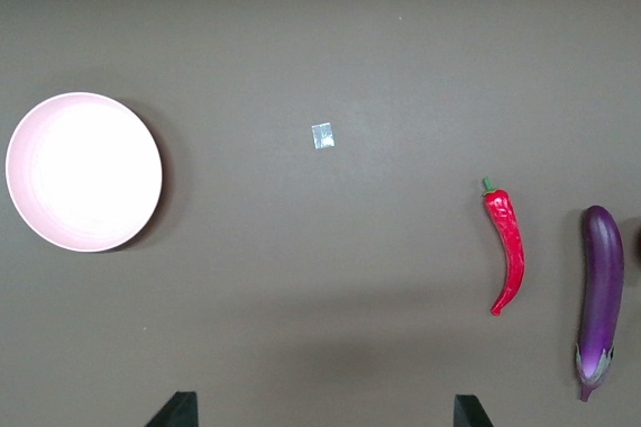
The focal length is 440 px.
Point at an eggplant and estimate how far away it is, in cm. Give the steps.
Position in the image: (602, 236)
Edge pixels: (596, 387), (604, 208)
Apparent span = √((604 - 596)² + (387 - 208)²) = 179 px
True span ≈ 22.6 cm
Distance from the camera = focal length · true span / apparent span = 440 · 22.6 / 179 = 55.6 cm
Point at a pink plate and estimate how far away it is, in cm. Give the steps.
Position in the image: (83, 155)
Edge pixels: (83, 92), (83, 251)
Apparent span = 251 - 92 = 159 px
True span ≈ 19.9 cm
Distance from the camera = focal length · true span / apparent span = 440 · 19.9 / 159 = 55.1 cm
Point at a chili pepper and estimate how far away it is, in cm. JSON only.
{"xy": [497, 200], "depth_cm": 53.2}
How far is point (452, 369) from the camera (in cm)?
57.3
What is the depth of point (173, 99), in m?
0.56
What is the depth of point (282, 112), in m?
0.55
